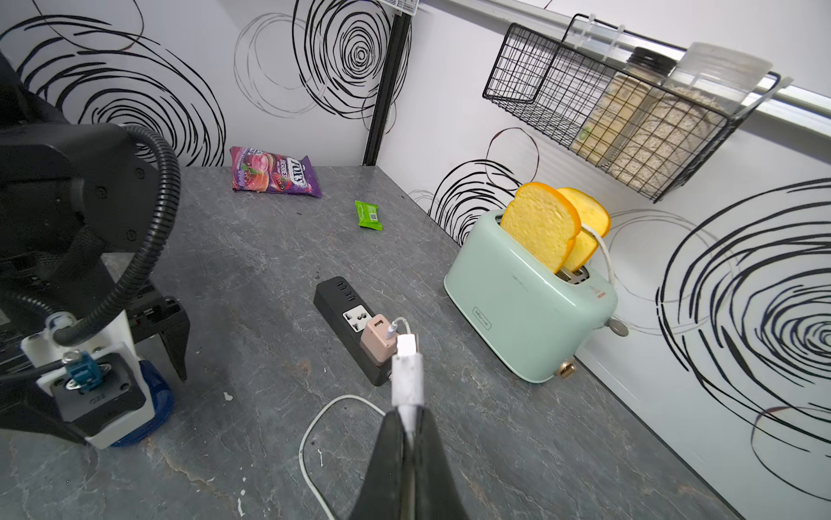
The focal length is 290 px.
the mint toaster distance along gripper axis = 26.5 centimetres.
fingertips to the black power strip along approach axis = 27.3 centimetres.
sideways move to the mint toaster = 17.2 centimetres to the right.
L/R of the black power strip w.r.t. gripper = Left.
